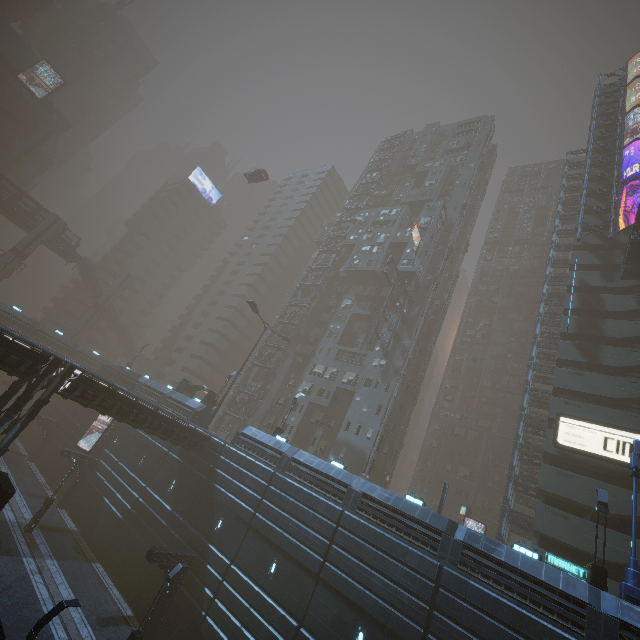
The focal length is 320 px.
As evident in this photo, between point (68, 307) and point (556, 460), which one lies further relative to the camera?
point (68, 307)

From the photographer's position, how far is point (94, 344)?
235ft

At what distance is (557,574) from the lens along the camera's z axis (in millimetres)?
14805

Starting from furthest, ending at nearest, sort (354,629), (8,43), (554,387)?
1. (8,43)
2. (554,387)
3. (354,629)

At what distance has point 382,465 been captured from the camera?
131 ft

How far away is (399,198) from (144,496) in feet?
196

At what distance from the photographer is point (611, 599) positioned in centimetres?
1377

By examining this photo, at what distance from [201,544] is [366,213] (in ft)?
174

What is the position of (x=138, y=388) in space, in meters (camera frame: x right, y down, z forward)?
(-21.73, 8.20, 38.31)

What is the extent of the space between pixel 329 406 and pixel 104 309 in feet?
157

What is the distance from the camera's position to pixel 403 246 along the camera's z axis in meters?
50.0

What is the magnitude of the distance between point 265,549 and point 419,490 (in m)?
40.6

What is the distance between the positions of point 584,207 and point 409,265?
2021cm

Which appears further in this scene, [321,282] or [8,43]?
[8,43]

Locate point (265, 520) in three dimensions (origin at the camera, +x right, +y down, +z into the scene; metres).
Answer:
(-3.67, 13.51, 21.56)

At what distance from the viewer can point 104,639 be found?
1859cm

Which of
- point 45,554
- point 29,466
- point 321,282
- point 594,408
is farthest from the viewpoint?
point 321,282

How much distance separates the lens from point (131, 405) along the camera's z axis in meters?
22.6

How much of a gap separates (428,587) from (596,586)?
7868 mm

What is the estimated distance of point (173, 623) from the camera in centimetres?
2048

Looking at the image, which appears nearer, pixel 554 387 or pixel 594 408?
pixel 594 408

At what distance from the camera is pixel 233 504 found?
76.4 feet

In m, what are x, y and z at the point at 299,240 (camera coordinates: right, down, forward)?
(-5.07, -19.66, 79.12)
